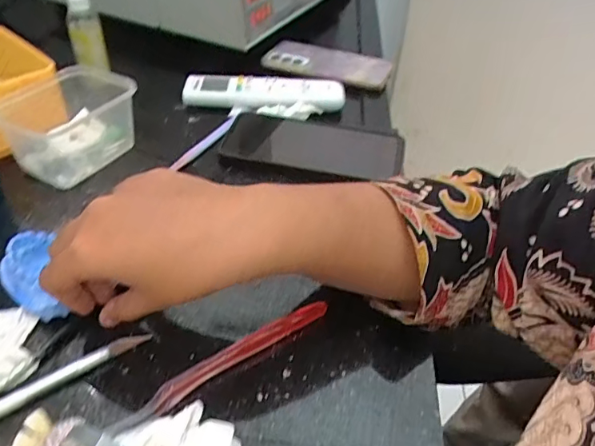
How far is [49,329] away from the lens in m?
0.317

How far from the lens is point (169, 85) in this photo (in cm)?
70.3

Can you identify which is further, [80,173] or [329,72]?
[329,72]

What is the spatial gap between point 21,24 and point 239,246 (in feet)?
2.277

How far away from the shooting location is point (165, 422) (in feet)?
0.863

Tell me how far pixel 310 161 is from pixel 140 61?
32.4 centimetres

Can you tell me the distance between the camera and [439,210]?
1.009 feet

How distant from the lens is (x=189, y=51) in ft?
2.168

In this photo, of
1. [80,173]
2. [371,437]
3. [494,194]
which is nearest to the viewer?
[371,437]

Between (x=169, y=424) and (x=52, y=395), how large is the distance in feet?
0.248

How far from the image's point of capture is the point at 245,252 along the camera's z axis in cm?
25.9

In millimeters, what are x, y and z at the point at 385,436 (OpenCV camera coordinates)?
(48, 116, 274)

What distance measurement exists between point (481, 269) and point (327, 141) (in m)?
0.228

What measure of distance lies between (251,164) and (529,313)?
0.252 m

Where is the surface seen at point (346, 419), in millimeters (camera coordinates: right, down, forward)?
(27, 109, 280)

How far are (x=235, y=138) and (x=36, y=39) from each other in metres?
0.437

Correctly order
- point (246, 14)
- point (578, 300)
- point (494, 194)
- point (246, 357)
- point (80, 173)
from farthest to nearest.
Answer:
point (246, 14) > point (80, 173) > point (494, 194) > point (246, 357) > point (578, 300)

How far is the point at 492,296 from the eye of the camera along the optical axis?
33.2 cm

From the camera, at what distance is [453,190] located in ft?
1.070

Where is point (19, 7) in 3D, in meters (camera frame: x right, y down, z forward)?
(-0.408, -0.316, 0.740)

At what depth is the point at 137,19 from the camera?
67.6cm

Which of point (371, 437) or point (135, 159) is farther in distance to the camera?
point (135, 159)

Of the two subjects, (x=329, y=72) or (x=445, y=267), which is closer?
(x=445, y=267)
